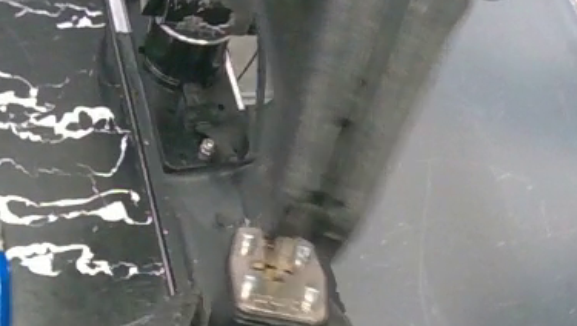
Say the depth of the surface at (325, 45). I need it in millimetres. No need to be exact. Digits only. 88
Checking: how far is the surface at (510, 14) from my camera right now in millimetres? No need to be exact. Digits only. 715
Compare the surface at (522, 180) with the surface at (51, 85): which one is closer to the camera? surface at (51, 85)
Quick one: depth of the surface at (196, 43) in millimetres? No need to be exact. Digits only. 480
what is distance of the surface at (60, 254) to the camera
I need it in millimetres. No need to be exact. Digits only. 433
